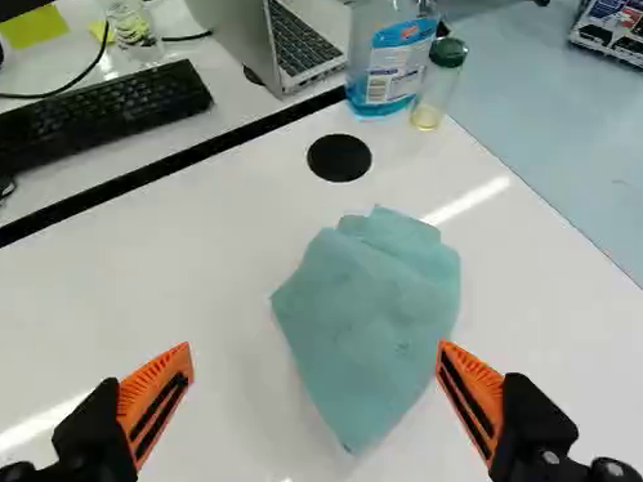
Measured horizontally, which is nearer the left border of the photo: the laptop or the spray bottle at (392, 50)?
the laptop

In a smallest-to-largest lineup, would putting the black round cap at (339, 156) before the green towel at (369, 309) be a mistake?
no

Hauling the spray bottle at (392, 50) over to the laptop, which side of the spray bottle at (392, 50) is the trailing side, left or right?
right

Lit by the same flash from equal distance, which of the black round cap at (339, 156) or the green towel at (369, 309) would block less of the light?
the black round cap

